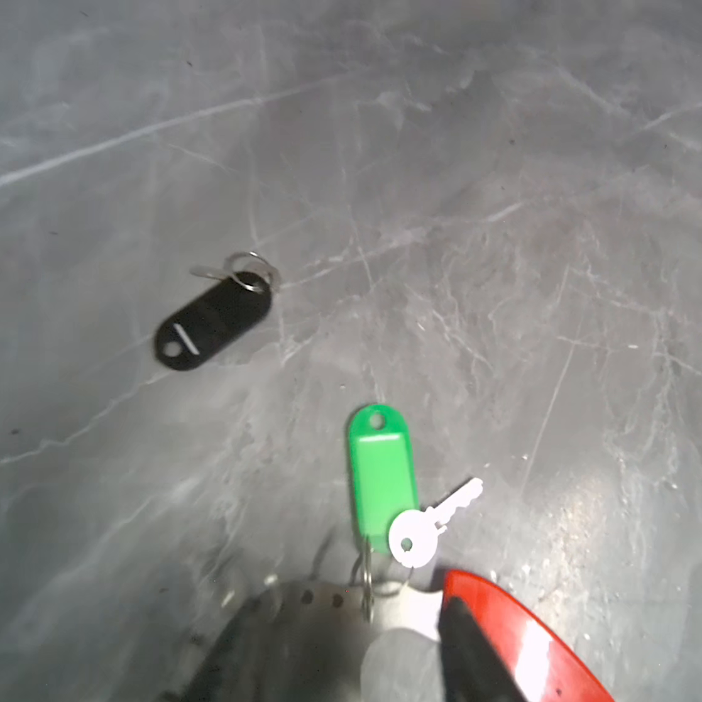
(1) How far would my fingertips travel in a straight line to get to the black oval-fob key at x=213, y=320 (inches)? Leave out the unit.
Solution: 4.5
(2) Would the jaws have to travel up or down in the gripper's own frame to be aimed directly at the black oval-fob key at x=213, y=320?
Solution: up
